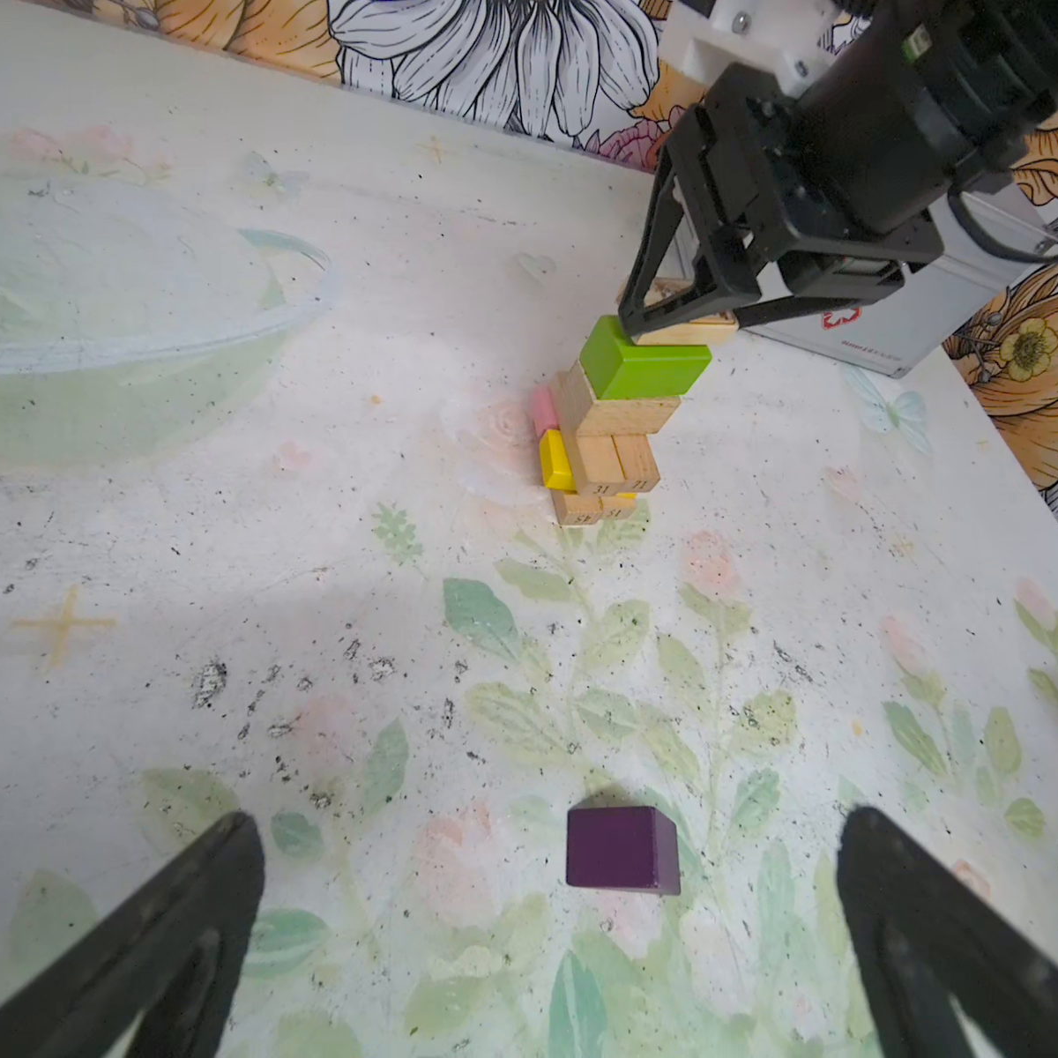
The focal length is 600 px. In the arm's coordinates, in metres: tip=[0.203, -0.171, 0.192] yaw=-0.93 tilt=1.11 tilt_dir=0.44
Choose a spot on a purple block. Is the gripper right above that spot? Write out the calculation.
Purple block: pixel (622, 847)
Where the gripper would land: (374, 916)
Gap right in the picture ≈ 0.100 m
Gap up in the picture ≈ 0.023 m
Picture right, in the arm's axes = (cos(yaw), sin(yaw)) = (cos(-0.93), sin(-0.93)) = (0.598, -0.802)
Picture up, in the arm's axes = (-sin(yaw), cos(yaw)) = (0.802, 0.598)
Move = gap right · picture right + gap up · picture up = 0.100 · (0.598, -0.802) + 0.023 · (0.802, 0.598) = (0.078, -0.066) m
Target = tip + move = (0.203, -0.171) + (0.078, -0.066) = (0.281, -0.237) m
Distance to move = √(0.078² + (-0.066)²) = 0.102 m
Lined up (within 0.02 m)? 0.102 ≥ 0.02, so no
